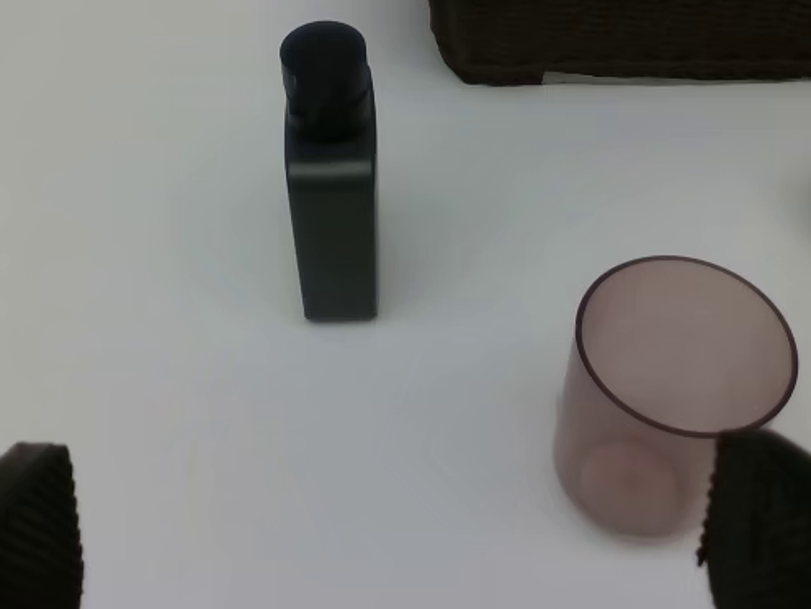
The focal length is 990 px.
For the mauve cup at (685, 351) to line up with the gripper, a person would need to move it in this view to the left.
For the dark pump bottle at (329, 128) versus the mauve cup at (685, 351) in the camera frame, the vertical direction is up.
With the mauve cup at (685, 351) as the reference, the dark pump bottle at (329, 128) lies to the left in the picture.
